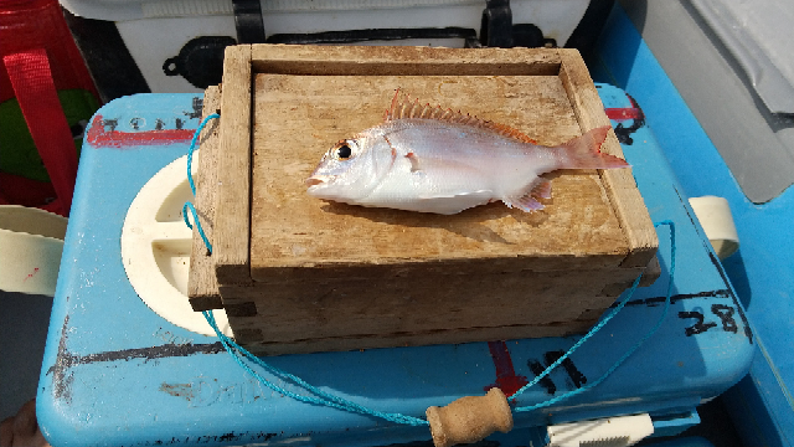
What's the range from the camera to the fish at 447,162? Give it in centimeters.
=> approximately 39.9cm
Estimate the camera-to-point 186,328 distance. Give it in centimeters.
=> approximately 48.3cm
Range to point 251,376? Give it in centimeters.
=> approximately 46.5cm
